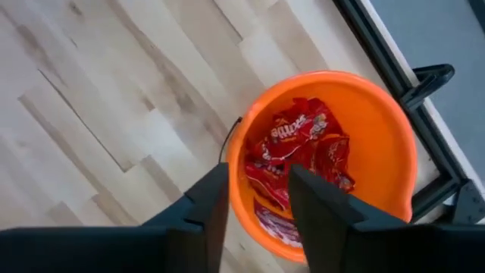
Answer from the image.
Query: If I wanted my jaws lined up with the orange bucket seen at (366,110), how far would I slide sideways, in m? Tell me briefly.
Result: It comes to 0.106 metres right.
